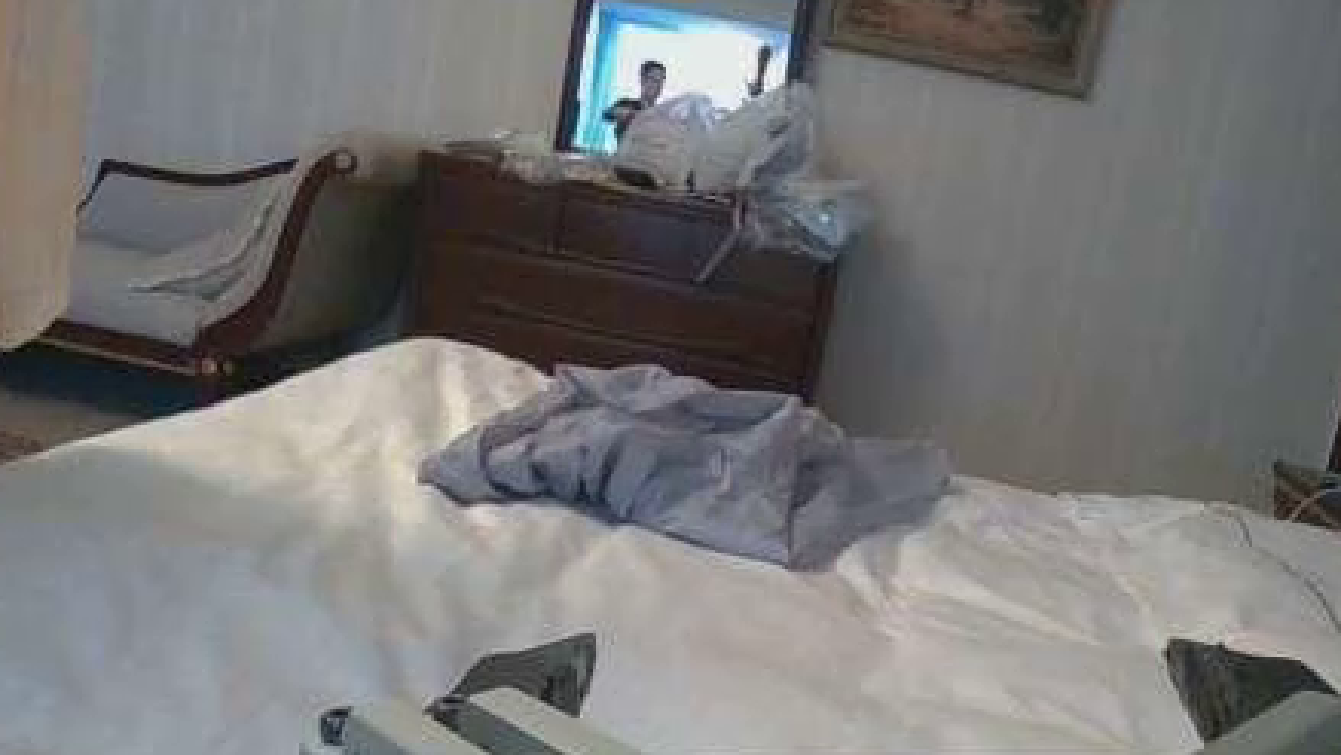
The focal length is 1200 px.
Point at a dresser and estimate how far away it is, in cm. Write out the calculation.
Pixel: (536, 270)
Edge pixels: (417, 247), (826, 316)
Span in pixels = sqrt((826 - 417)^2 + (316 - 247)^2) = 415 px
True span: about 112.8 cm
Depth = focal length * true span / span in pixels = 1200 * 112.8 / 415 = 326.2 cm
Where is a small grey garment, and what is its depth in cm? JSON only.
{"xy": [752, 475], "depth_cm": 124.4}
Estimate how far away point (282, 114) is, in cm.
373.2
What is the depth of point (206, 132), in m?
3.754
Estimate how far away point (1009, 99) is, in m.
3.581
